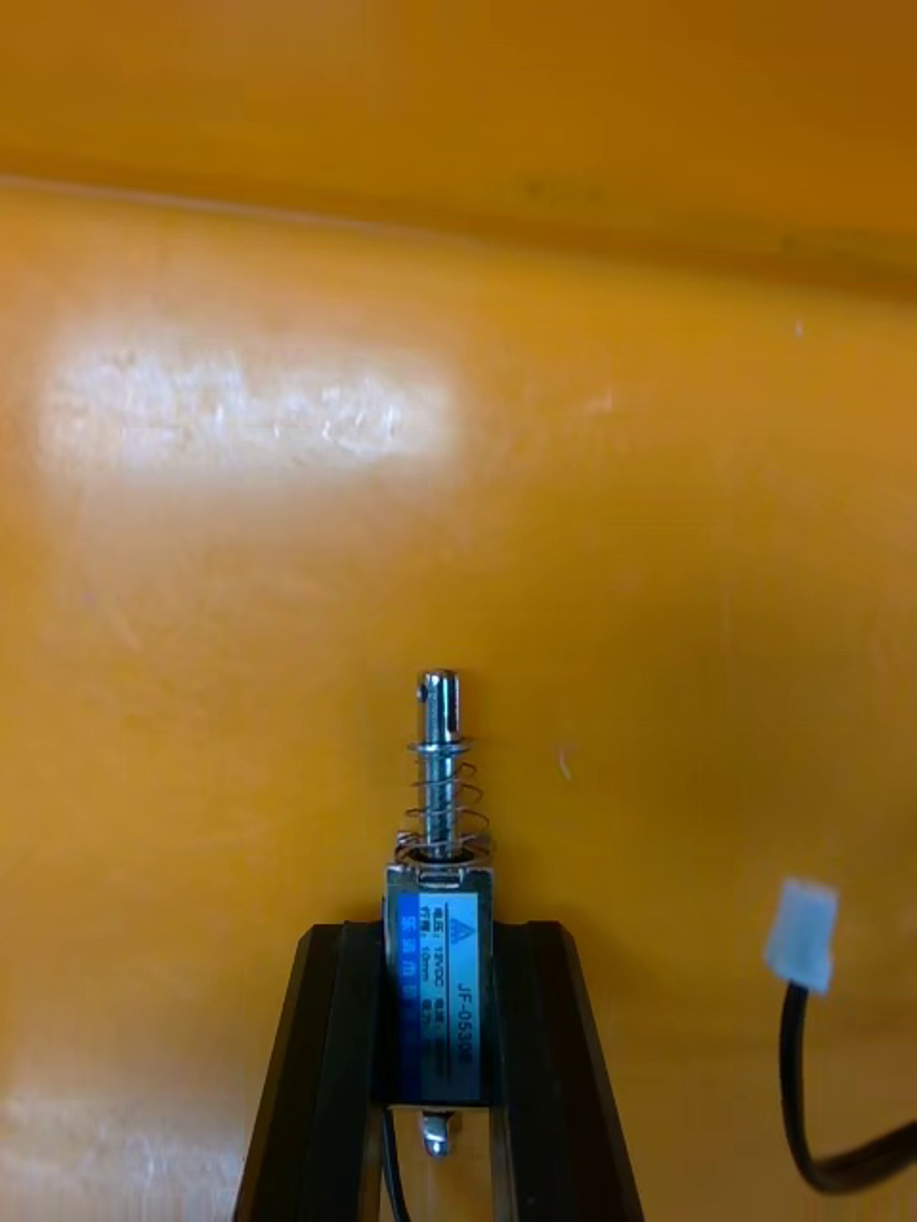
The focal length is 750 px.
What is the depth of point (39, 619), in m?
0.11
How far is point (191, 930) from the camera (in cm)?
10.7
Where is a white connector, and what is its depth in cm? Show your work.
Position in the image: (803, 932)
Edges: (793, 983), (818, 885)
Size in pixels = sqrt((818 - 793)**2 + (983 - 885)**2) = 101 px
Real size ~ 1.4 cm
Depth = focal length * real size / size in pixels = 750 * 1.4 / 101 = 10.4 cm
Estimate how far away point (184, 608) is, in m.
0.11
